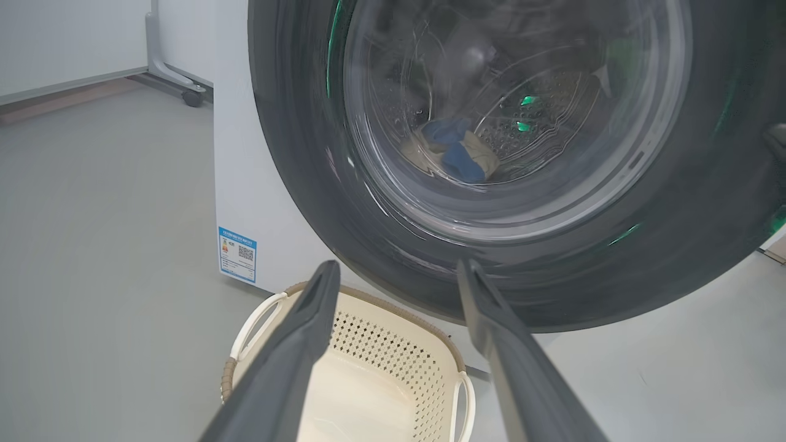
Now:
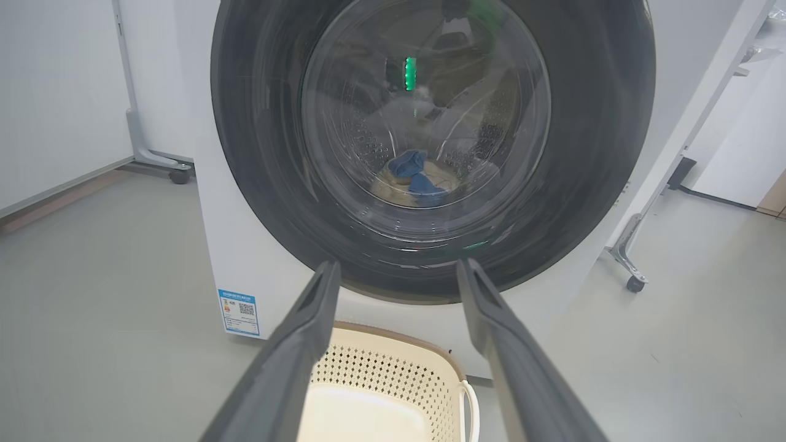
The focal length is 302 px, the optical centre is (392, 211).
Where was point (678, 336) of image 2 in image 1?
[671, 364]
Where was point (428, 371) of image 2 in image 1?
[425, 353]
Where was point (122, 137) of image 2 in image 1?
[138, 43]
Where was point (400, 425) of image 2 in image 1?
[383, 400]
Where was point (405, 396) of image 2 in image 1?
[395, 373]
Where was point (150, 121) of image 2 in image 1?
[169, 32]
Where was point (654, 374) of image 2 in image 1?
[641, 397]
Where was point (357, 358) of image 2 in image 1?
[354, 326]
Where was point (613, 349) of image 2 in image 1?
[605, 364]
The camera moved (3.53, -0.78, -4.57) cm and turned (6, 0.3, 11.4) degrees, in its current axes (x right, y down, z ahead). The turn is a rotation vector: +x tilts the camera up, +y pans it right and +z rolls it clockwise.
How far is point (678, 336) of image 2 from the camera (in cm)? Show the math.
In image 1: (671, 364)
Lens distortion: too large to triangulate
Estimated depth ≈ 72.2 cm
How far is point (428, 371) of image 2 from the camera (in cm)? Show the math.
In image 1: (425, 353)
Lens distortion: small
Corrected for the turn = (425, 353) rotated by (-6, -0.3, -11.4) degrees = (457, 383)
Parallax in x = 457 - 428 = 29 px
Pixels from centre = 457 - 392 = 65 px
Depth = (focal length × move right - pixels from centre × move ahead) / parallax = (302 × 3.53 - 65 × (-4.57)) / 29 = (1066.06 - (-297.05)) / 29 = 1363.11 / 29 = 47.0 cm
